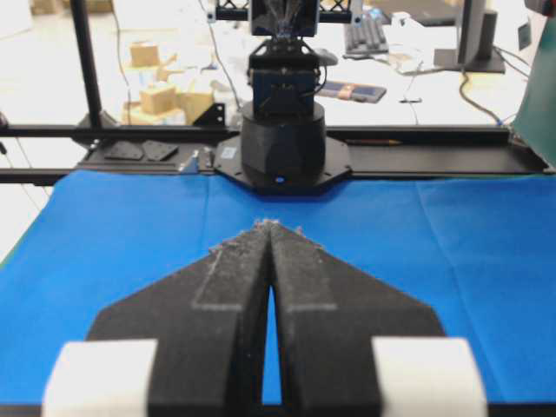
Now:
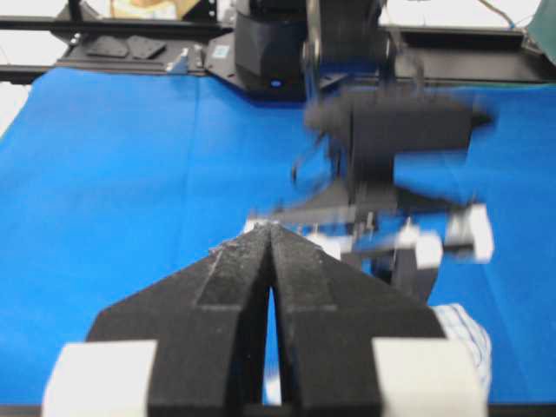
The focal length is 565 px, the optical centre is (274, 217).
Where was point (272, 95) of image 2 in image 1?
[276, 191]
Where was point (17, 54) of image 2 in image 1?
[41, 159]
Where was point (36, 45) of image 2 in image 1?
[58, 151]
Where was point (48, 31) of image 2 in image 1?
[69, 138]
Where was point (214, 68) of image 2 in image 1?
[222, 167]
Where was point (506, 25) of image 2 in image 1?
[494, 123]
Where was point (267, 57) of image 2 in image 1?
[271, 157]
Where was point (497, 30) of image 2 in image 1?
[484, 128]
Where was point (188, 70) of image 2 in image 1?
[199, 170]
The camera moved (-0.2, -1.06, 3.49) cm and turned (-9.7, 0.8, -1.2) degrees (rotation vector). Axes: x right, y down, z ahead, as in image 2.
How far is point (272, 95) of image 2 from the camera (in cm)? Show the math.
Same point in image 1: (276, 191)
Lens distortion: small
Corrected for the turn = (276, 191) rotated by (9.7, -0.8, 1.2) degrees = (270, 93)
Disparity in x = 270 - 272 = -2 px, too small to triangulate
Depth ≈ 71.6 cm
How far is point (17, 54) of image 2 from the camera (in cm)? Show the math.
Same point in image 1: (41, 159)
Lens distortion: small
Corrected for the turn = (41, 159) rotated by (9.7, -0.8, 1.2) degrees = (26, 54)
Disparity in x = 26 - 17 = 9 px, too small to triangulate
Depth ≈ 83.8 cm
